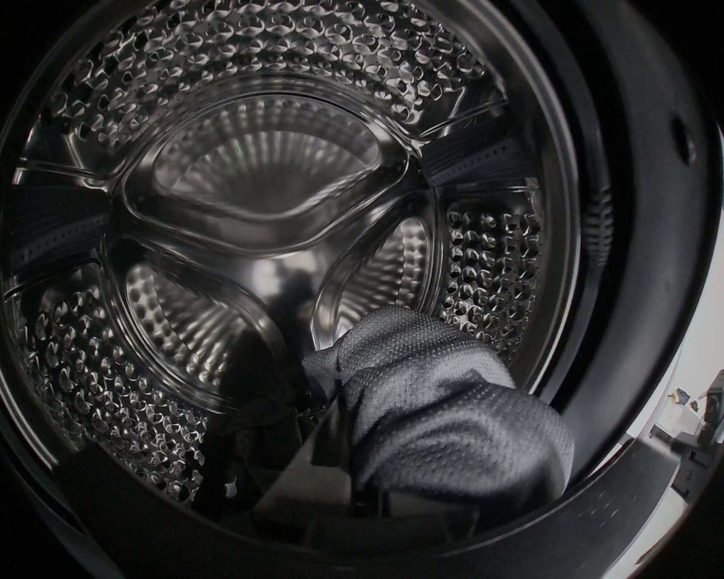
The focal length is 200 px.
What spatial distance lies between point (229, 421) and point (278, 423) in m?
0.060

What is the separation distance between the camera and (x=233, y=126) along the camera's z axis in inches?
6.69

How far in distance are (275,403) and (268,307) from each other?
13.2cm

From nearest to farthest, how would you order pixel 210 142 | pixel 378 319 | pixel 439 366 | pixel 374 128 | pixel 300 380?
1. pixel 439 366
2. pixel 378 319
3. pixel 210 142
4. pixel 374 128
5. pixel 300 380

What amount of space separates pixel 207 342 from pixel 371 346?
261mm

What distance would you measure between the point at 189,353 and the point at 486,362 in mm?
333

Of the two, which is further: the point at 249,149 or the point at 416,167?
the point at 416,167

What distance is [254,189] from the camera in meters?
0.191

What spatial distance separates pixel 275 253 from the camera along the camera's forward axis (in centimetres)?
20.6

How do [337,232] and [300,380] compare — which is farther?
[300,380]

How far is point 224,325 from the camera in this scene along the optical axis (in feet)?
0.734

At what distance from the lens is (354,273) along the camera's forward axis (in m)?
0.253

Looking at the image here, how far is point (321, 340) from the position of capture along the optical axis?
0.255 metres

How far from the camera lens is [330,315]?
250mm

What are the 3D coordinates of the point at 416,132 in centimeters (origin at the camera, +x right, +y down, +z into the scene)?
(7.8, -22.1, 22.7)

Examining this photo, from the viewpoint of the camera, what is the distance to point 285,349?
0.245 m

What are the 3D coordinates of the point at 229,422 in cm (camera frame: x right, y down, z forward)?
(-15.4, 15.7, 17.2)

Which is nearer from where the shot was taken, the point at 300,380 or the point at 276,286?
the point at 276,286

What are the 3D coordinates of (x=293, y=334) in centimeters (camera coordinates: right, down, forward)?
(-8.6, 5.9, 23.8)

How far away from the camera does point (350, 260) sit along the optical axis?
243mm

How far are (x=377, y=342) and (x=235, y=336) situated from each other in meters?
0.233

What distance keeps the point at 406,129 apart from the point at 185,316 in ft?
1.300

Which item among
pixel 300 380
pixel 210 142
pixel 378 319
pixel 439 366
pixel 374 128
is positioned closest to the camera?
pixel 439 366
